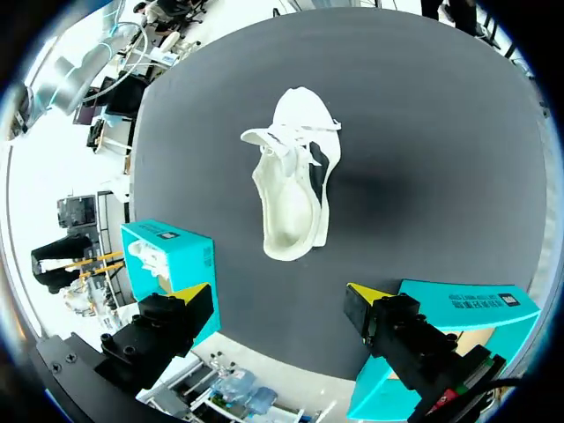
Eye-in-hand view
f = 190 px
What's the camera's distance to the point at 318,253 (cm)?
The camera is 33.1 centimeters from the point at 318,253.

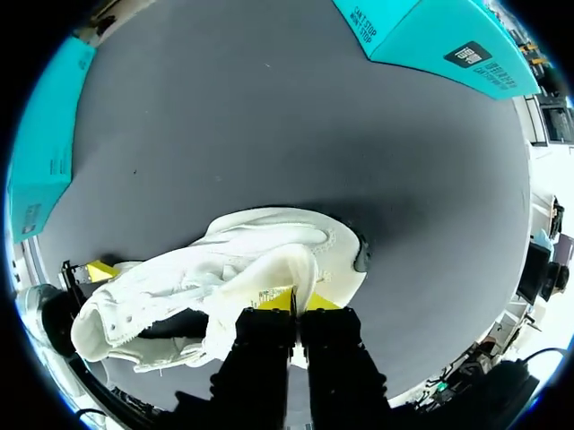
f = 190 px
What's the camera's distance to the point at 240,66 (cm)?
The camera is 12.5 centimeters from the point at 240,66.

